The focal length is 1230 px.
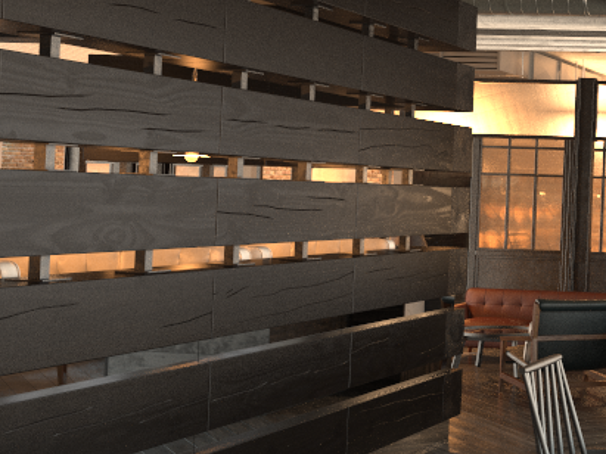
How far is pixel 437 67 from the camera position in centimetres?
762

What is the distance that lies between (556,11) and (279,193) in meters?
2.82

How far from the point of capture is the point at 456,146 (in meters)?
7.93

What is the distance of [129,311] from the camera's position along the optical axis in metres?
5.31

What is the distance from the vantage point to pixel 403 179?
25.2 ft

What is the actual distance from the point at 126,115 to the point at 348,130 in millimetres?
1694

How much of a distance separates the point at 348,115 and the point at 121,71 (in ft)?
5.66

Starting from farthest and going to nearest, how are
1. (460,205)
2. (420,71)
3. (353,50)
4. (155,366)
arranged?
(460,205), (420,71), (353,50), (155,366)

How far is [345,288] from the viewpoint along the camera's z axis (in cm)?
678

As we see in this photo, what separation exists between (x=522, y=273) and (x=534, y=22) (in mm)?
5711

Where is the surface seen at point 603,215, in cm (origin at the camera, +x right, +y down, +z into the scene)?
(305, -10, 1344)

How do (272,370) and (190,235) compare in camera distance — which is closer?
(190,235)

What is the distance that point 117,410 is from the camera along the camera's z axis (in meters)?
5.29

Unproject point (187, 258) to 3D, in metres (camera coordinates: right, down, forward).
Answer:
(-0.50, 0.15, 6.64)

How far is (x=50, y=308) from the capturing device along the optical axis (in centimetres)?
496

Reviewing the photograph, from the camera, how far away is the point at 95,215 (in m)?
5.12

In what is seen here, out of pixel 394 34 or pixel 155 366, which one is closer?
pixel 155 366

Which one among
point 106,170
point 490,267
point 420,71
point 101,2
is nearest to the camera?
point 101,2

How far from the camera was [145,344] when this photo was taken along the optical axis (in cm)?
541

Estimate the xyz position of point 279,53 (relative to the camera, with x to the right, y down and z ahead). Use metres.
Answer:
(-0.10, -0.79, 6.12)

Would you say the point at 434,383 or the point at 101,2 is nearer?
the point at 101,2

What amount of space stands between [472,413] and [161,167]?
9.42 feet

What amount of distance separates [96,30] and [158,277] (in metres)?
1.00
